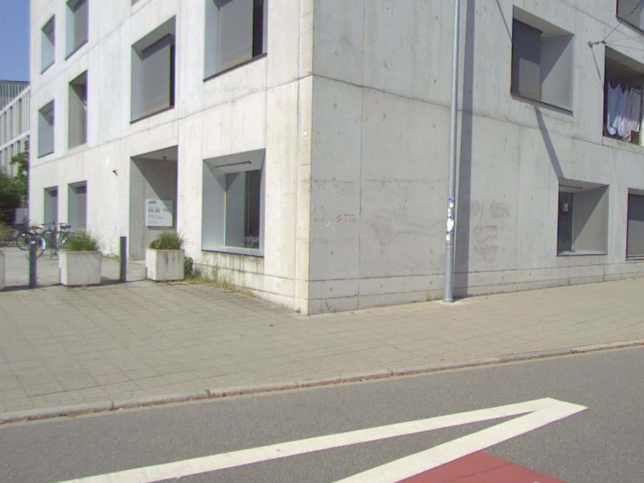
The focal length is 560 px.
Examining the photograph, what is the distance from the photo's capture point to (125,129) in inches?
666

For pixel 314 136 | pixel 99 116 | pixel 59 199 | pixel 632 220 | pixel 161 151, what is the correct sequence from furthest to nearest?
pixel 59 199 → pixel 99 116 → pixel 632 220 → pixel 161 151 → pixel 314 136

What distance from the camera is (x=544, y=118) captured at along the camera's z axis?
1318 cm

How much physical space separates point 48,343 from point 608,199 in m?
14.2

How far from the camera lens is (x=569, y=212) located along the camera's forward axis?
16.4 meters

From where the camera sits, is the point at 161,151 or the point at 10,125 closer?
the point at 161,151

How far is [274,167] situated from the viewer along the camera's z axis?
10.2 meters

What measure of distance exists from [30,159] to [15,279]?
60.8 ft

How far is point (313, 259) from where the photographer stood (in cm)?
934

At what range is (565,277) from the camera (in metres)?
13.9

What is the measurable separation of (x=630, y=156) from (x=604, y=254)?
3.14 metres

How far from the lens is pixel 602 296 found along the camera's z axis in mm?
11879

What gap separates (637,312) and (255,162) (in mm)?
7912

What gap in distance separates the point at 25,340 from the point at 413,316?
18.1 ft

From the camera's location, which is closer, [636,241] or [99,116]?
[636,241]

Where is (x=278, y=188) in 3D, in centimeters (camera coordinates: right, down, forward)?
(-74, -91, 1008)

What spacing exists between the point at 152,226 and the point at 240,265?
22.2 feet

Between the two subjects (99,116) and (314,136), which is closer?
(314,136)

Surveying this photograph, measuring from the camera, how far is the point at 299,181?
9.56 metres

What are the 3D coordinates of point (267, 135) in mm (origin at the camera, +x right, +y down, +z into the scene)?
(-976, -1861, 10401)

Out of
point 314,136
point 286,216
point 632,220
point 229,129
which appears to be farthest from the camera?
point 632,220

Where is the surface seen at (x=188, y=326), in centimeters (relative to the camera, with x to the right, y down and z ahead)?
(-186, 116, 817)

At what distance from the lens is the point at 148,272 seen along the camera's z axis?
1222 cm
